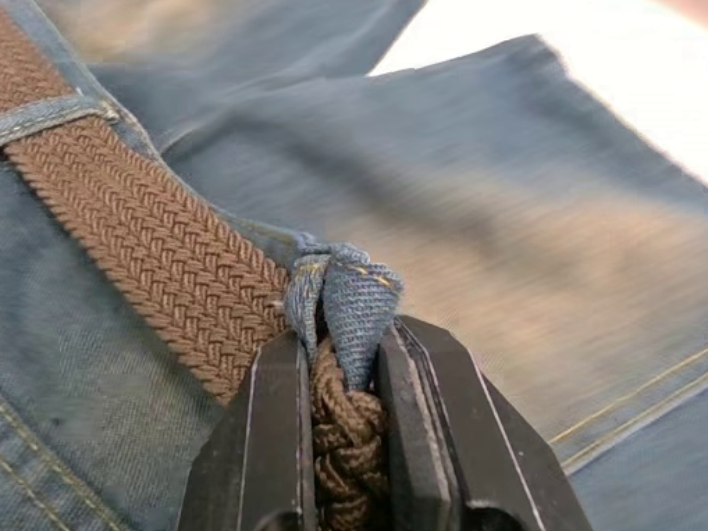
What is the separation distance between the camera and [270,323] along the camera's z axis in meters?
0.10

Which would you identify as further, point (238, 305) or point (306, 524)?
point (238, 305)

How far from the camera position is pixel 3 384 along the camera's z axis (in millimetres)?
100

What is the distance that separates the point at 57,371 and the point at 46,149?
0.180 ft

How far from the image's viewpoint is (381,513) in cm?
6.8

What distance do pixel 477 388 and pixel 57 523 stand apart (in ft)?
0.24

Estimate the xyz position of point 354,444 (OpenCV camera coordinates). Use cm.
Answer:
(0.0, 2.3, 6.8)

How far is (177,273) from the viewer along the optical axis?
10.2 cm

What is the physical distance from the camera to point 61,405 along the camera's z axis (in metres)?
0.10

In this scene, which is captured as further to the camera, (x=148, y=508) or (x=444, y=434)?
(x=148, y=508)

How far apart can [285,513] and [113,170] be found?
0.304ft

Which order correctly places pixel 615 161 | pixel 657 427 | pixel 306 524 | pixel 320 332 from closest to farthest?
1. pixel 306 524
2. pixel 320 332
3. pixel 657 427
4. pixel 615 161

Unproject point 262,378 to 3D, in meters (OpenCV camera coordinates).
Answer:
(-0.012, 0.015, 0.069)

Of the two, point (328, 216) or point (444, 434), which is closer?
point (444, 434)

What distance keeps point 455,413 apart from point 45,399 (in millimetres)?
80

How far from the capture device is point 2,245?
0.12 meters

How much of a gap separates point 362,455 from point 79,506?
56 mm

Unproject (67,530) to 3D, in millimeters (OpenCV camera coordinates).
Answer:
(-49, 45, 86)

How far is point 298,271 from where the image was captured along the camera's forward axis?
8.7 cm

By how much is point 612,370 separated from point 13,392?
12.7 centimetres

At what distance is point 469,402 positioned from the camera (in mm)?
66

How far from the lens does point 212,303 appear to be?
0.323 feet

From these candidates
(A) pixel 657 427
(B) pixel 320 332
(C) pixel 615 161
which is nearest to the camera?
(B) pixel 320 332
